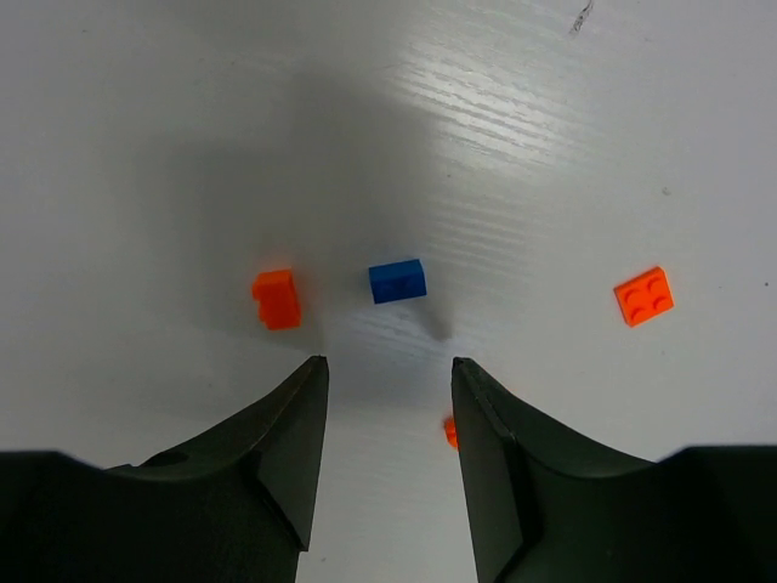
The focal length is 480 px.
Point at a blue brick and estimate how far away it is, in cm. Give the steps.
Location: (395, 282)
Edge pixels: (370, 286), (424, 277)
Size in the image = √((424 − 370)² + (286 − 277)²) = 55 px
Real size ≈ 1.6 cm
Depth = focal length × real size / size in the image = 480 × 1.6 / 55 = 14.0 cm
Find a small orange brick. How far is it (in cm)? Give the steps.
Location: (644, 296)
Edge pixels: (621, 308), (668, 285)
Size in the image = √((668 − 621)² + (308 − 285)²) = 52 px
Real size ≈ 1.7 cm
Depth = focal length × real size / size in the image = 480 × 1.7 / 52 = 15.7 cm
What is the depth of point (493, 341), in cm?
16.2
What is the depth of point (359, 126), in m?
0.125
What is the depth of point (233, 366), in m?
0.156
